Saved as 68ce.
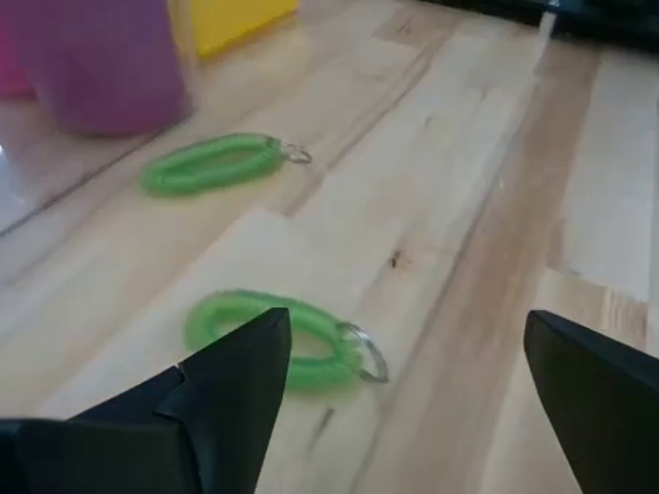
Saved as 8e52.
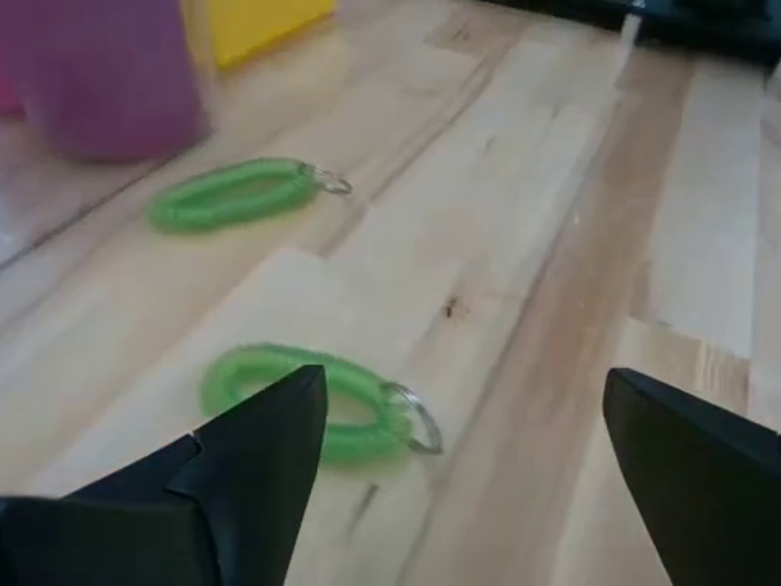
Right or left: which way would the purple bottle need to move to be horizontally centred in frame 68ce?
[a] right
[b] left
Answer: a
